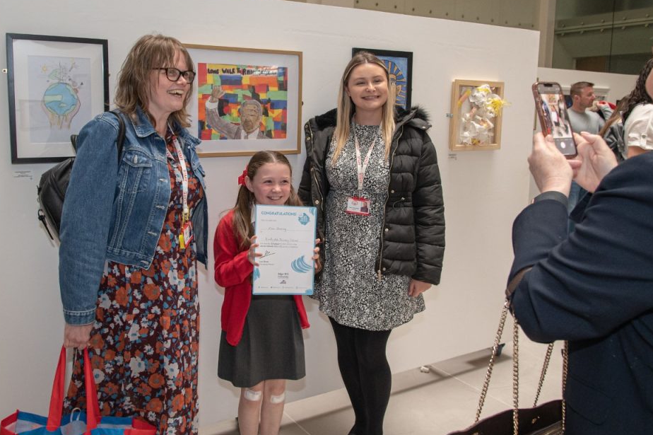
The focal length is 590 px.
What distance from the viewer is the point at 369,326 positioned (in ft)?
9.37

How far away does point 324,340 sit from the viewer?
350 cm

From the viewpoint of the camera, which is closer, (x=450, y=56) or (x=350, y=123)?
(x=350, y=123)

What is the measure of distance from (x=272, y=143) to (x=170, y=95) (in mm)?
944

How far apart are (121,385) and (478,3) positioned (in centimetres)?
812

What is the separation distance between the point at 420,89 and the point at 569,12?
7356mm

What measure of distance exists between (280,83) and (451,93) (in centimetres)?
122

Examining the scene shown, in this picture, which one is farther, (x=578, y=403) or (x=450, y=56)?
(x=450, y=56)

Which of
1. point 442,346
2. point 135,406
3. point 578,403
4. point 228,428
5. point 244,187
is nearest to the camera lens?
point 578,403

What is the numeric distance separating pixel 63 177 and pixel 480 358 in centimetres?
334

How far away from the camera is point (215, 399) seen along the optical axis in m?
3.19

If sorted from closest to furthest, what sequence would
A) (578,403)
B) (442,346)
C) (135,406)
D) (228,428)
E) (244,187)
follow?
(578,403) < (135,406) < (244,187) < (228,428) < (442,346)

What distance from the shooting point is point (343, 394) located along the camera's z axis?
3834 millimetres

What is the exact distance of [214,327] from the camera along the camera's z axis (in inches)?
123

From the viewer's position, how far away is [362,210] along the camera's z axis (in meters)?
2.84

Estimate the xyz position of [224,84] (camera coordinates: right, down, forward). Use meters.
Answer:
(-0.51, -0.66, 2.95)

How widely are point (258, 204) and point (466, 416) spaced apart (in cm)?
199

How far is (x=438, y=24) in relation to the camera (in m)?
3.63

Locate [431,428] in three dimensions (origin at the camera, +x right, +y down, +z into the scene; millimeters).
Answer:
(619, 1240, 3458)

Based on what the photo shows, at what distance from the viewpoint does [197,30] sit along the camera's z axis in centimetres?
285

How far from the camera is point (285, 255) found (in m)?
2.56

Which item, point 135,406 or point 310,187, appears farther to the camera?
point 310,187

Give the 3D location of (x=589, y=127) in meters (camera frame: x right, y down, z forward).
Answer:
(2.87, -0.98, 6.38)
